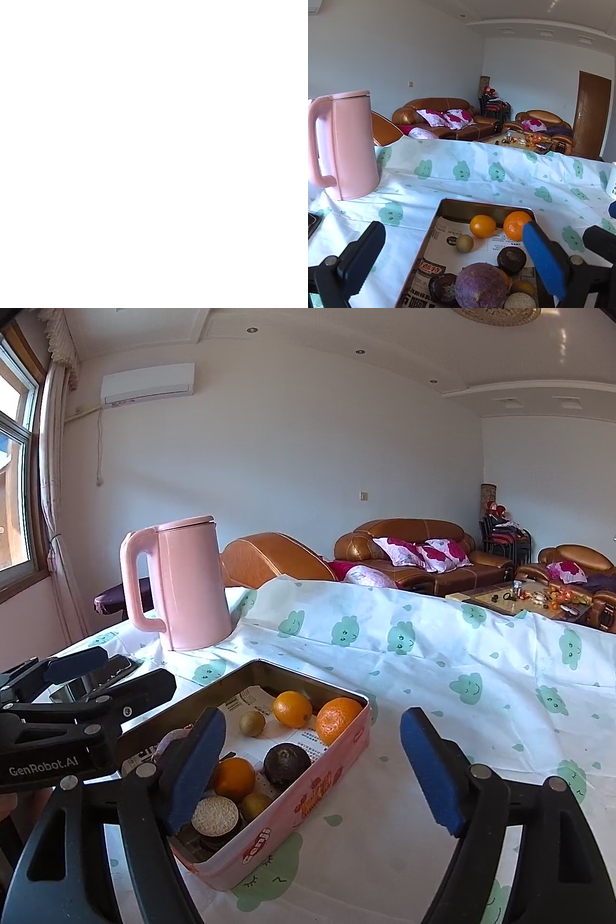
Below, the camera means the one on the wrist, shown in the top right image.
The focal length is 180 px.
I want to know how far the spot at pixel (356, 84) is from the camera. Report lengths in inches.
78.6 in
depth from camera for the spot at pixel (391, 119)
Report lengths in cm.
264.7 cm
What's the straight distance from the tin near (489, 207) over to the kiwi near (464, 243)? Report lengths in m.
0.071 m
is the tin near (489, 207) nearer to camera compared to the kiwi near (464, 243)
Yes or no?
no
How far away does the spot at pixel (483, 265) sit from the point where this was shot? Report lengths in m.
0.139 m
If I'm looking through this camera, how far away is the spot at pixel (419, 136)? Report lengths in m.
1.468 m
